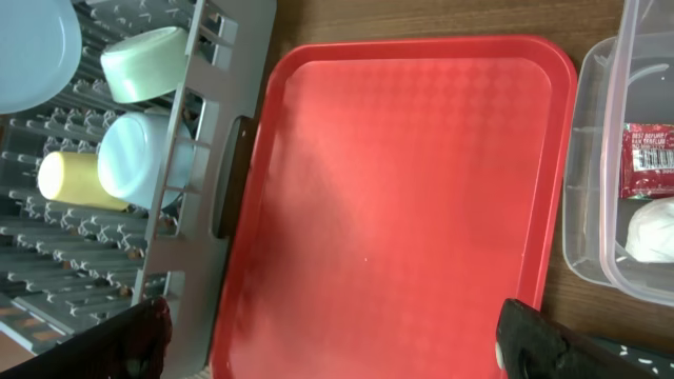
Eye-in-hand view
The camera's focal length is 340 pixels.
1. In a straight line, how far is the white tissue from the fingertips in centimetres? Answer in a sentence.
I'd put it at 23.6 cm.
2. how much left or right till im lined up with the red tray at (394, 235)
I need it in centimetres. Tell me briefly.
5.5 cm to the right, roughly.
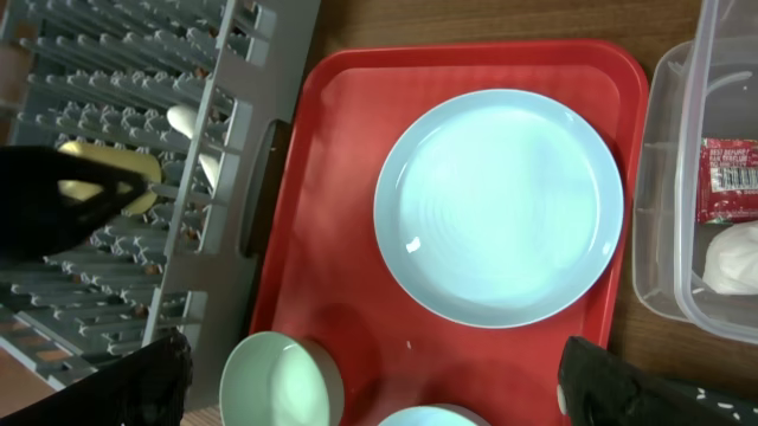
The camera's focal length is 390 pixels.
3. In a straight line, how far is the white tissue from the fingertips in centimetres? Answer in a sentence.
I'd put it at 23.6 cm.
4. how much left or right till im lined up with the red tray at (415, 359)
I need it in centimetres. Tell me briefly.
3.2 cm to the right, roughly.
